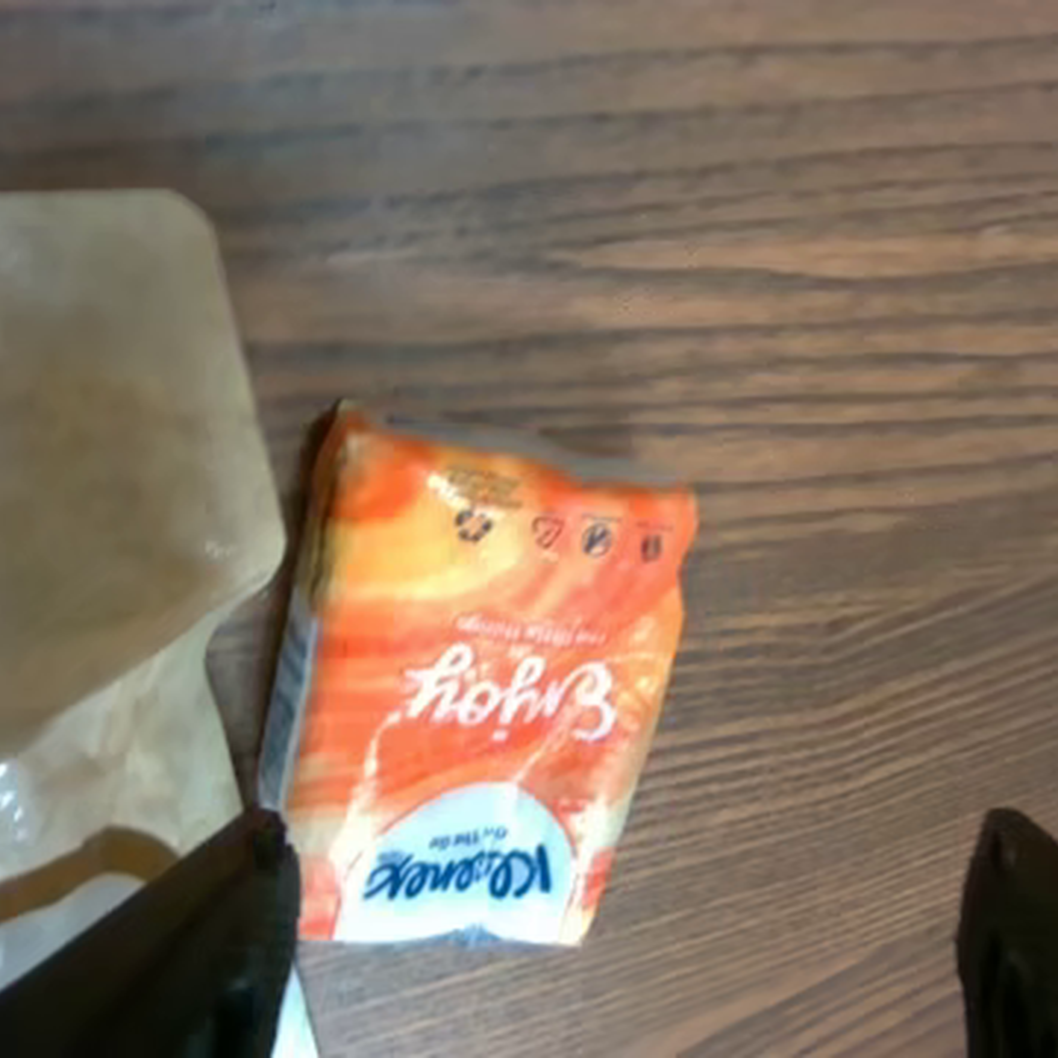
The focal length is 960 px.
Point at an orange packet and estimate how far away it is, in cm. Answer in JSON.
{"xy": [480, 642], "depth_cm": 13.5}
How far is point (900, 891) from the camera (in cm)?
22.5
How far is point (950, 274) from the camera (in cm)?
17.8
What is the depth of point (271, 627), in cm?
14.7
